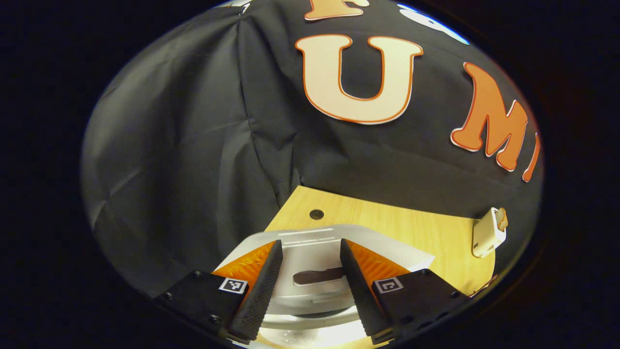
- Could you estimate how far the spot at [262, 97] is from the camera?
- 38.0 cm
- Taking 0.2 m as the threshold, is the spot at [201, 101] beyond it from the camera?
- yep
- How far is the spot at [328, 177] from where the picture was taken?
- 44.6 cm
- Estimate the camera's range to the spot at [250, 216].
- 58.4 cm
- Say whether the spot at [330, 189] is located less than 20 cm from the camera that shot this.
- nope
